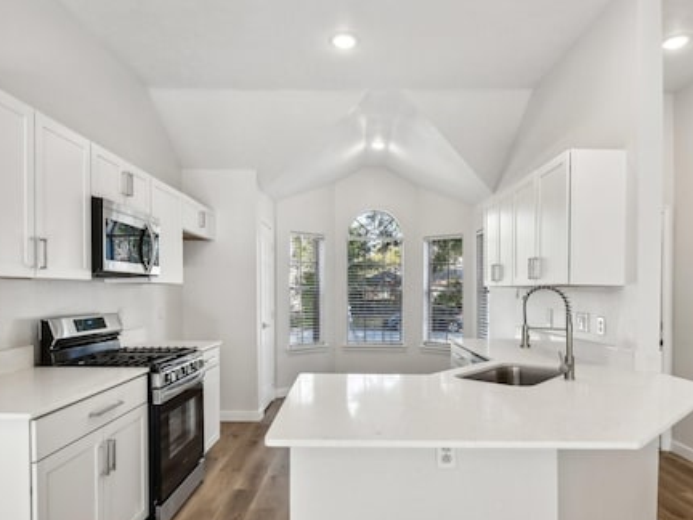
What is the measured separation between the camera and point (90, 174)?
8.67 feet

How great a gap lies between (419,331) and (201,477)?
3.83 m

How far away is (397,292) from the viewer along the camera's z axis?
6561 millimetres

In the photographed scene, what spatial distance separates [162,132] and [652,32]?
12.6 ft

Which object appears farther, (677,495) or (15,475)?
(677,495)

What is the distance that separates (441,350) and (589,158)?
410cm

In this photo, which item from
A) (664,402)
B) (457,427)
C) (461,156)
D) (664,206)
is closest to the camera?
(457,427)

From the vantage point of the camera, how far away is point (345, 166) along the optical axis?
6088mm

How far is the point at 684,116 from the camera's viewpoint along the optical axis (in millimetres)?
3760

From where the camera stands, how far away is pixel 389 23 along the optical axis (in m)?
3.08

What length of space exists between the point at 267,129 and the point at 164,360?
8.35 feet

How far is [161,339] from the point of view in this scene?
4302 millimetres

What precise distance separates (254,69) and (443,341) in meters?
4.18

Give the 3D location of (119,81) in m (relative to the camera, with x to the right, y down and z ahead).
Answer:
(-1.67, -1.31, 3.64)

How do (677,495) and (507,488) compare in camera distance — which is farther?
(677,495)

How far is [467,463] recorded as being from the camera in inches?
62.5

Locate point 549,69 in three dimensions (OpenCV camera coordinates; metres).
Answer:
(1.53, -1.42, 3.62)

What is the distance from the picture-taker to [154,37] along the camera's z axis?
10.8 ft

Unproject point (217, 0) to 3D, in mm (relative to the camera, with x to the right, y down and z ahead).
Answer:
(-739, -1484, 2854)

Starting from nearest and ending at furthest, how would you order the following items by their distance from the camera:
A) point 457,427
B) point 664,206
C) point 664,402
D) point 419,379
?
point 457,427
point 664,402
point 419,379
point 664,206

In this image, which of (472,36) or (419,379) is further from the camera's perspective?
(472,36)

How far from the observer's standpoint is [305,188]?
617cm

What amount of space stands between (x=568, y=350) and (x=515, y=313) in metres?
2.22
